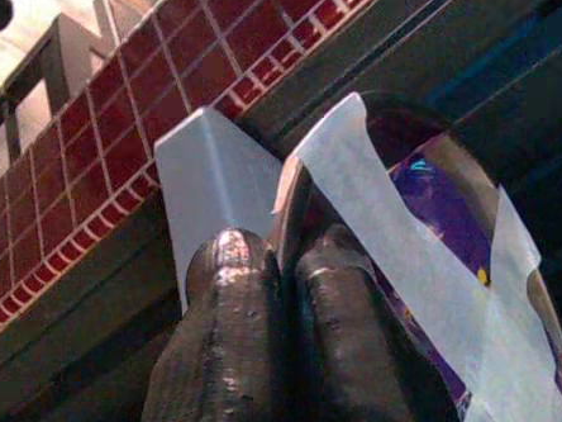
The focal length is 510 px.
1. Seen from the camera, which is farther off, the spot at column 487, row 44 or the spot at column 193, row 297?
The more distant is the spot at column 487, row 44.
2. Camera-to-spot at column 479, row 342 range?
Around 13.9 cm.
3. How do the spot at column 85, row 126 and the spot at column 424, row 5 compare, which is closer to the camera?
The spot at column 424, row 5 is the nearer one.
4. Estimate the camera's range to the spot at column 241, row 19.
The depth is 37.0 cm.
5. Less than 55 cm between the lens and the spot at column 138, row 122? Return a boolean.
True
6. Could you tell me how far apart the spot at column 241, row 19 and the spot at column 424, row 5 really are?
About 12.5 cm, straight-line.
